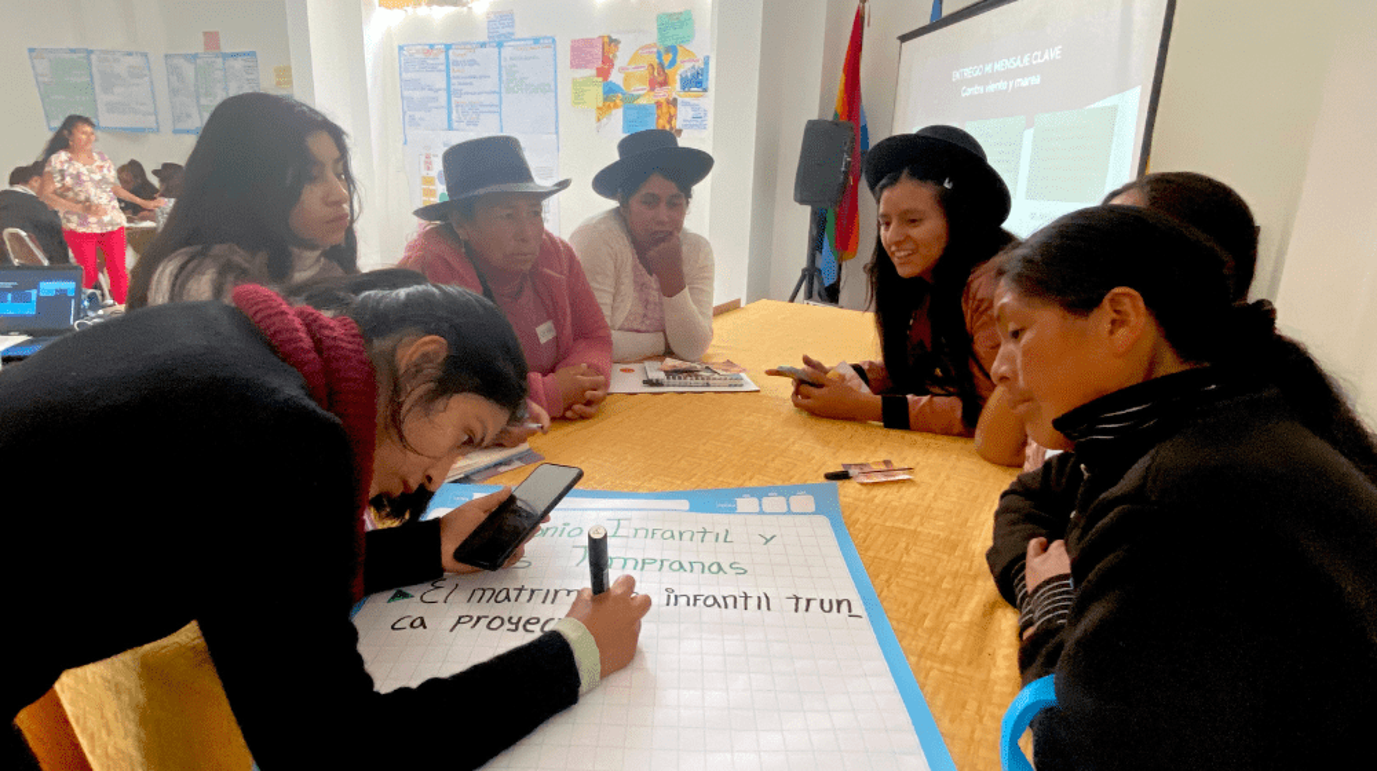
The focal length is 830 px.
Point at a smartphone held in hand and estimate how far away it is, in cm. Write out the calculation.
Position in the image: (517, 516)
Opposite edges: (464, 563), (573, 467)
Size in pixels = √((573 - 464)² + (563 - 467)²) = 145 px
Actual size ≈ 16.8 cm
Depth = focal length · actual size / size in pixels = 830 · 16.8 / 145 = 96.2 cm
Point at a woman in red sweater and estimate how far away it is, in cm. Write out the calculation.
Position in the image: (518, 271)
Opposite edges: (449, 150), (595, 412)
Size in pixels = √((595 - 449)² + (412 - 150)²) = 300 px
Actual size ≈ 62.8 cm
Depth = focal length · actual size / size in pixels = 830 · 62.8 / 300 = 173.7 cm
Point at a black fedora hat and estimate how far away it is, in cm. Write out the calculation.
Position in the image: (486, 174)
Opposite edges: (416, 209), (566, 179)
Size in pixels = √((566 - 416)² + (209 - 179)²) = 153 px
Actual size ≈ 31.9 cm
Depth = focal length · actual size / size in pixels = 830 · 31.9 / 153 = 173.1 cm
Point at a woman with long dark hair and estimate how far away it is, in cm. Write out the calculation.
Position in the image: (926, 288)
Opposite edges: (901, 426), (953, 128)
Size in pixels = √((953 - 901)² + (426 - 128)²) = 303 px
Actual size ≈ 57.6 cm
Depth = focal length · actual size / size in pixels = 830 · 57.6 / 303 = 157.8 cm
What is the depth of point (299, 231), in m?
1.475
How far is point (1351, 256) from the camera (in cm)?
140.2
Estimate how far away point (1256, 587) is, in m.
0.675
